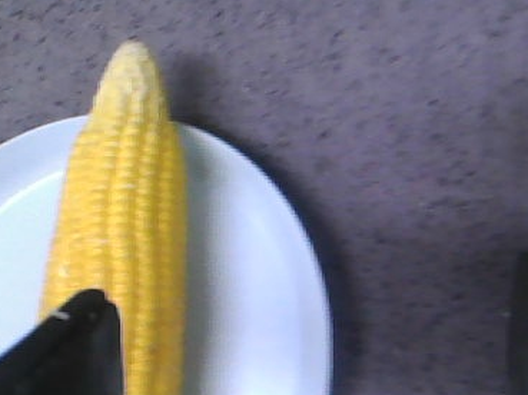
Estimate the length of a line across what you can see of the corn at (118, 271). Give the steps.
Real size ~ 4.3 cm
Edge pixels: (48, 270), (184, 273)
Size in the image = sqrt((184 - 48)**2 + (273 - 270)**2) = 136 px
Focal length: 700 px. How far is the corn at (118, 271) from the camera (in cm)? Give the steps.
Distance = focal length * real size / size in the image = 700 * 4.3 / 136 = 22.1 cm
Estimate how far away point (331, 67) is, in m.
0.279
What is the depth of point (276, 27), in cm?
28.8
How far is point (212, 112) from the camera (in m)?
0.285
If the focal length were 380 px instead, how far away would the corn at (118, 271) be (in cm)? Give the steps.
Distance = focal length * real size / size in the image = 380 * 4.3 / 136 = 12.0 cm
